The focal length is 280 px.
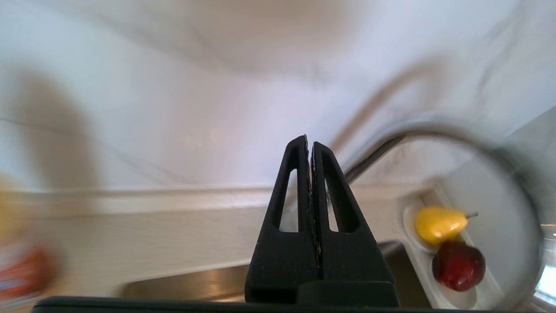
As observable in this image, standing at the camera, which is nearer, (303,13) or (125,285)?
(303,13)

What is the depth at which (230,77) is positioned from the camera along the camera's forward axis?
256 mm

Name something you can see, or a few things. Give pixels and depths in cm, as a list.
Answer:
- pear (440, 224): 54.8 cm

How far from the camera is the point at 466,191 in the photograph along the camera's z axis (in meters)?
0.588

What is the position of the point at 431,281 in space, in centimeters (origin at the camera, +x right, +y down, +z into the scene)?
(29.1, 23.4, 53.8)

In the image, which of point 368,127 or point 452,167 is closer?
point 368,127

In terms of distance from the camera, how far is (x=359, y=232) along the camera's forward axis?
8.5cm

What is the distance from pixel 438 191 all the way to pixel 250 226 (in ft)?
1.473

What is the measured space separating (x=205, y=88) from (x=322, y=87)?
119mm

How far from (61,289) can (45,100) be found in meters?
0.227

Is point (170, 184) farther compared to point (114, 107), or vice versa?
point (170, 184)

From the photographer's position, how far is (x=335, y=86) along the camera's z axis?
300 mm

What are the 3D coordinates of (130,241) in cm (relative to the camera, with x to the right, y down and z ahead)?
(-20.0, 10.9, 37.8)

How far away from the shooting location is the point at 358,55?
273 millimetres

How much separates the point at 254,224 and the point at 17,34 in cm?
36.4

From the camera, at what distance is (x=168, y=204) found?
40.8 centimetres

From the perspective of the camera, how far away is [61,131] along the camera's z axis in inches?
9.99

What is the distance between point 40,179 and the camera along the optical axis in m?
0.297
